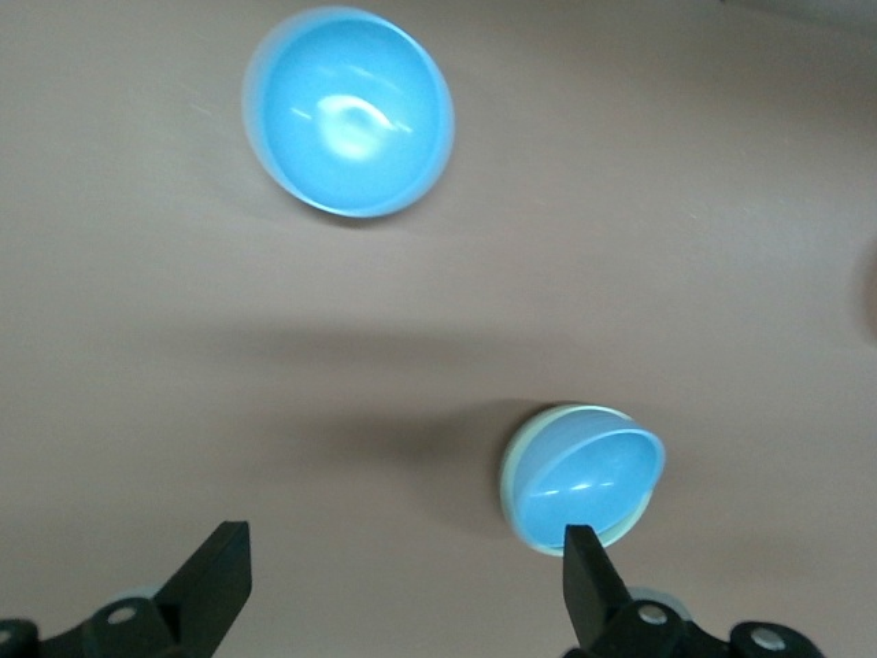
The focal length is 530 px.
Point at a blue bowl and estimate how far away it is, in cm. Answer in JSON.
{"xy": [348, 110], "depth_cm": 40.3}
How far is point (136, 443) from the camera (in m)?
0.42
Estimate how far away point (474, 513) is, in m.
0.49
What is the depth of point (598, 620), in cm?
11.5
